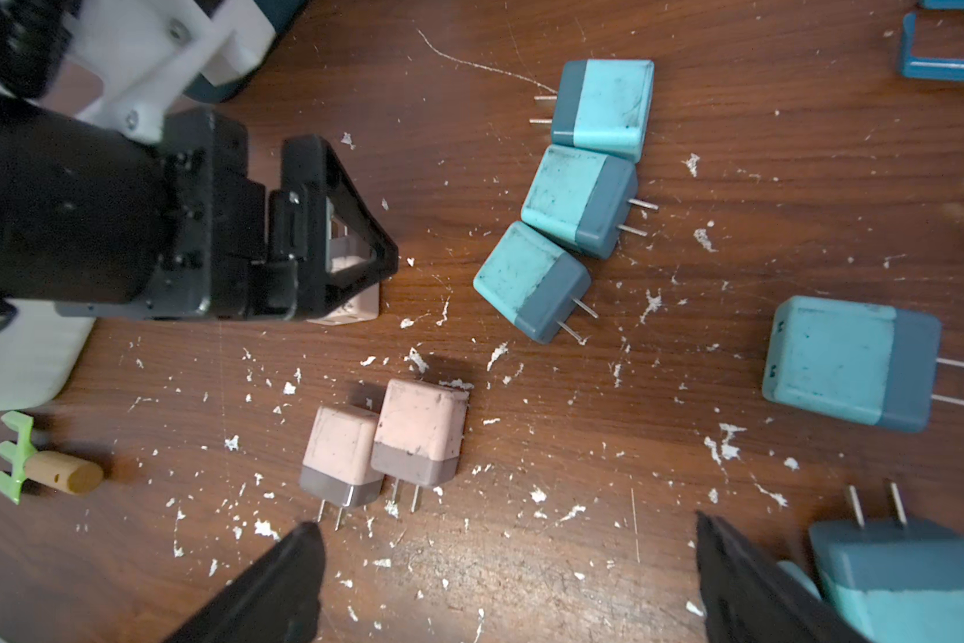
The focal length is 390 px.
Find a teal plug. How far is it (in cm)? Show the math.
Pixel: (601, 116)
Edges: (556, 95), (648, 112)
Apparent size = √((648 − 556)² + (112 − 95)²) = 94 px
Physical size ≈ 4.6 cm
Distance from the camera = focal length × physical size ÷ apparent size = 390 × 4.6 ÷ 94 = 19.1 cm
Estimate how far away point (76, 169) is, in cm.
11.3
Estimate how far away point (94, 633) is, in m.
0.301
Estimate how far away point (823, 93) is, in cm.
18.4
